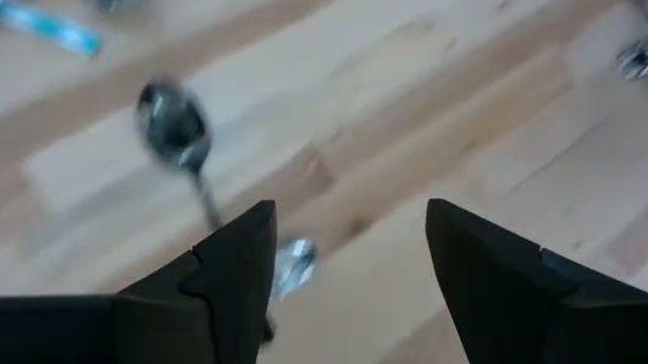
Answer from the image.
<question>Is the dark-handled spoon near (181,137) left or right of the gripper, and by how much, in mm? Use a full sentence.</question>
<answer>Taken left-right from the claw, the dark-handled spoon near (181,137) is located 105 millimeters to the left.</answer>
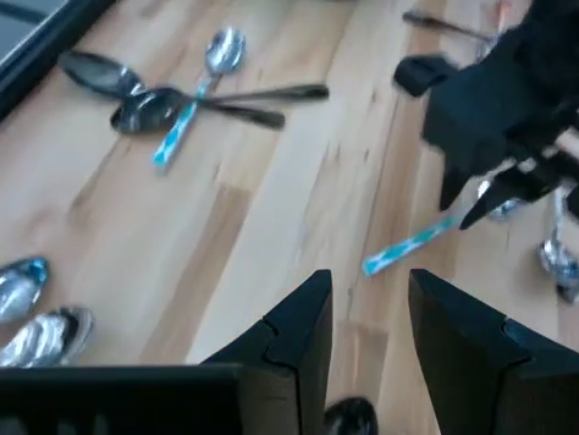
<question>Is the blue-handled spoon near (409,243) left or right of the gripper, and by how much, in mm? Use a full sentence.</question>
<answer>Taken left-right from the claw, the blue-handled spoon near (409,243) is located 51 millimeters to the right.</answer>
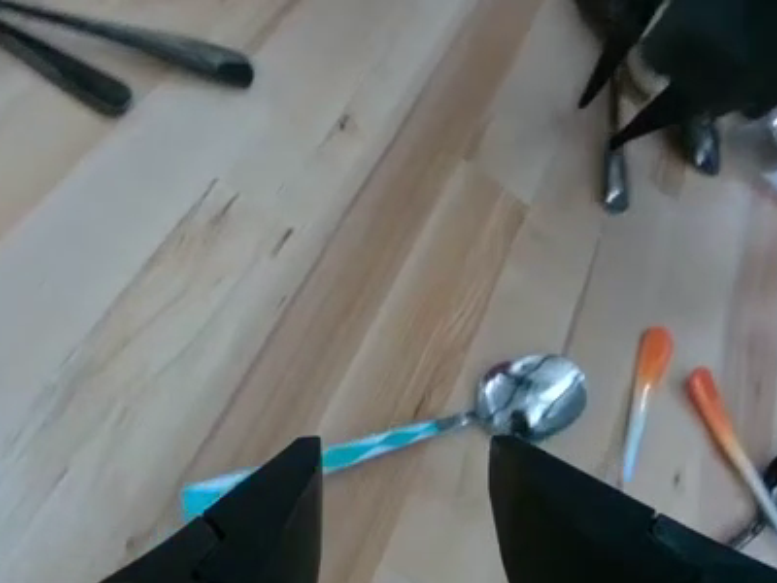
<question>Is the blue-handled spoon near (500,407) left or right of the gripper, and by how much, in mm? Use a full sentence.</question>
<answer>Taken left-right from the claw, the blue-handled spoon near (500,407) is located 53 millimeters to the right.</answer>
